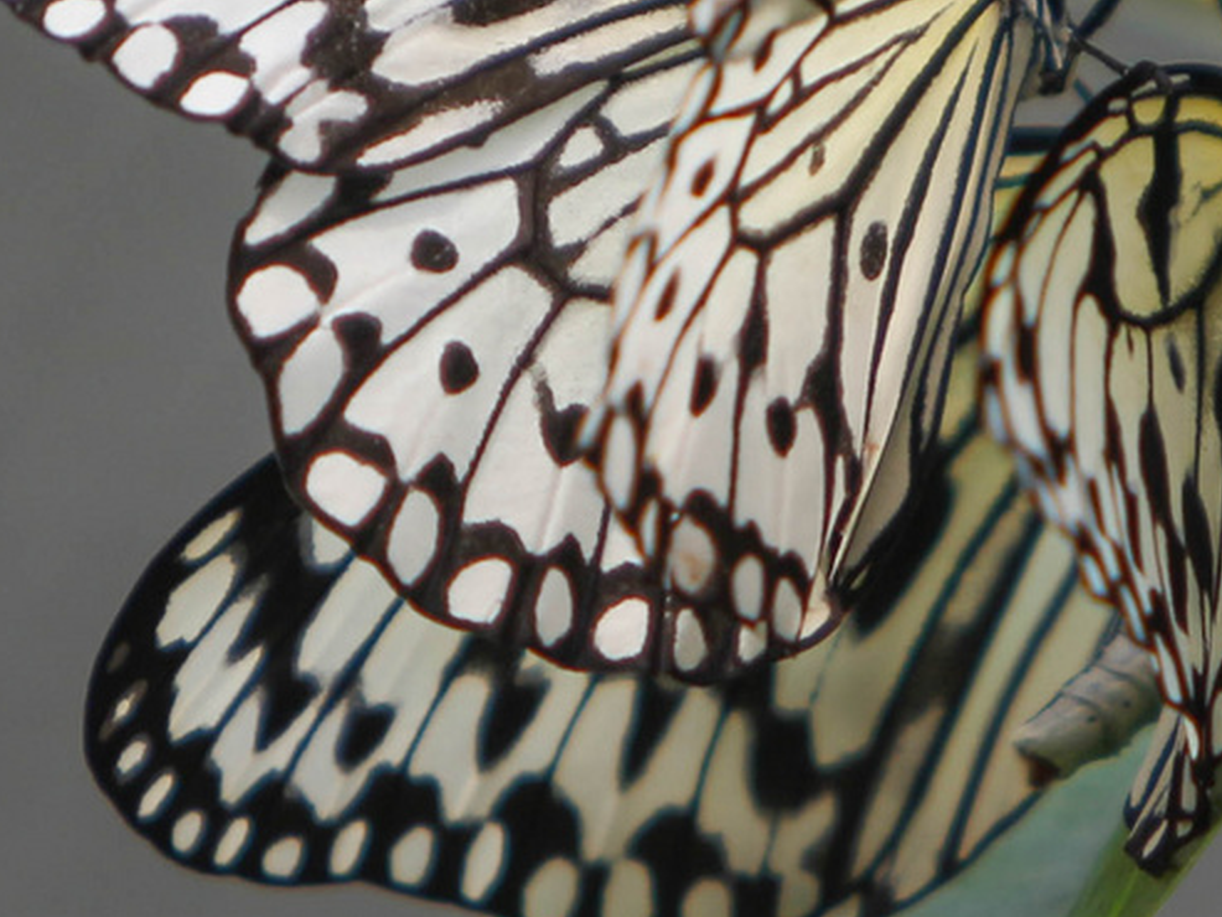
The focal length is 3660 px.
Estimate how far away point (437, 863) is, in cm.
26.0
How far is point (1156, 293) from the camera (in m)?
0.247
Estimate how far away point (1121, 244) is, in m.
0.244
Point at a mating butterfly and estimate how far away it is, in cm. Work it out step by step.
Pixel: (1181, 360)
Edge pixels: (1136, 856), (1213, 65)
Apparent size = √((1213 - 1136)² + (856 - 65)²) = 795 px
True size ≈ 5.1 cm
Depth = focal length · true size / apparent size = 3660 · 5.1 / 795 = 23.5 cm
